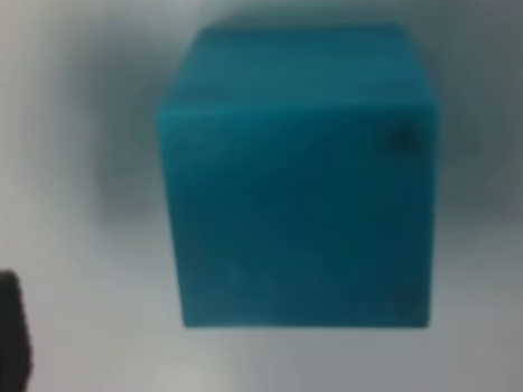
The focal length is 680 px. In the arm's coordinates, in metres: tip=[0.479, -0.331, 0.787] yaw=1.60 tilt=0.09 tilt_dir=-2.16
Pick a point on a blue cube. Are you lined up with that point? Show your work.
Blue cube: at (297, 179)
Going straight down, the gripper lands at: (285, 293)
Error right in the picture ≈ 0.001 m
Error up in the picture ≈ 0.029 m
Picture right, in the arm's axes = (cos(yaw), sin(yaw)) = (cos(1.60), sin(1.60)) = (-0.029, 1.000)
Picture up, in the arm's axes = (-sin(yaw), cos(yaw)) = (-1.000, -0.029)
Move = error right * picture right + error up * picture up = 0.001 * (-0.029, 1.000) + 0.029 * (-1.000, -0.029) = (-0.029, 0.000) m
Goal = tip + move = (0.479, -0.331) + (-0.029, 0.000) = (0.450, -0.331) m
Distance to move = sqrt((-0.029)^2 + 0.000^2) = 0.029 m
Lined up (within 0.02 m)? 0.029 >= 0.02, so no
